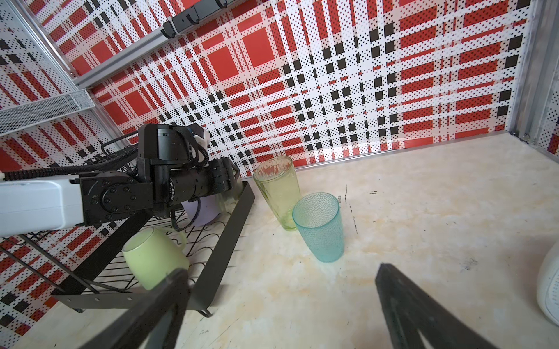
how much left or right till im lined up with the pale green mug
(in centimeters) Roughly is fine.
24 cm to the left

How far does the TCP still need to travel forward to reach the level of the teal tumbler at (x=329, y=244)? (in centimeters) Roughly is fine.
roughly 17 cm

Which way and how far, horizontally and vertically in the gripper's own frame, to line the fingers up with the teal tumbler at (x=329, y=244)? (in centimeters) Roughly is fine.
7 cm to the right, then 15 cm down

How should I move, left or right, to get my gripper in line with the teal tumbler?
right

